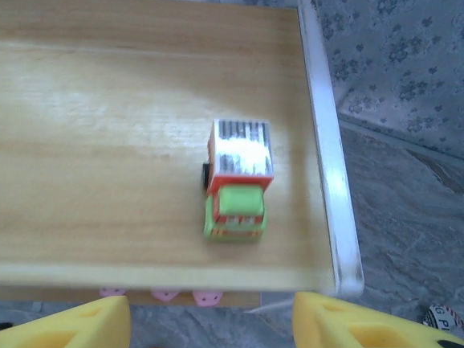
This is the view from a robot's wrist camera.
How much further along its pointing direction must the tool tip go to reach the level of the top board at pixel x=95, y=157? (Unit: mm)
around 93 millimetres
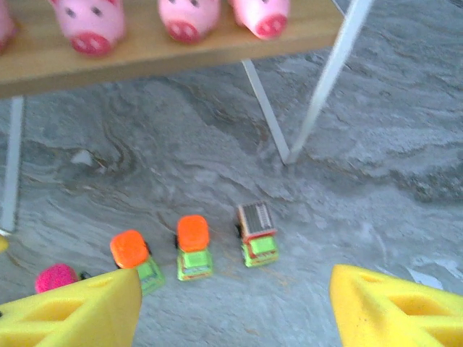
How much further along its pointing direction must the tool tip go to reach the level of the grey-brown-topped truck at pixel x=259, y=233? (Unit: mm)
around 123 millimetres
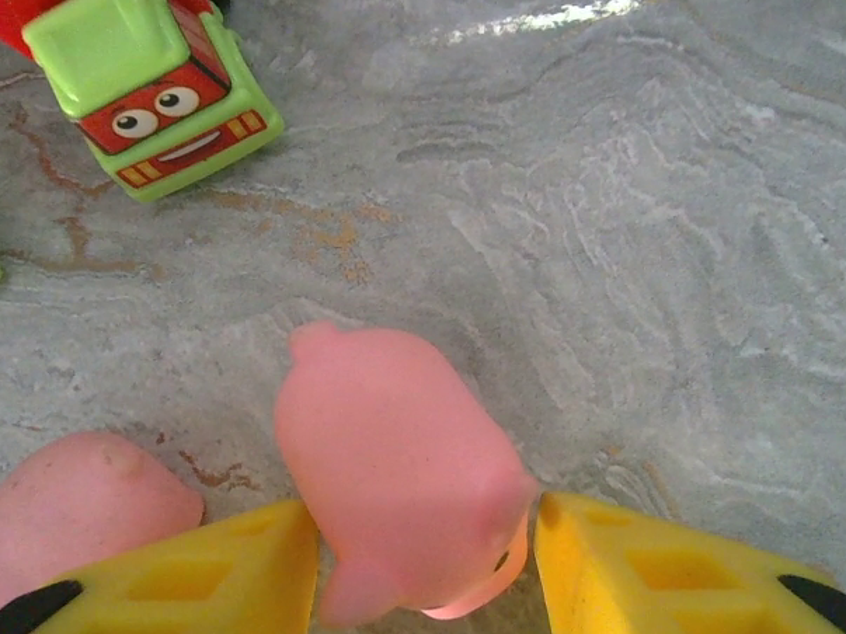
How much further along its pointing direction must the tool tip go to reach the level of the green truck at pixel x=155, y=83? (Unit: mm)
around 14 millimetres
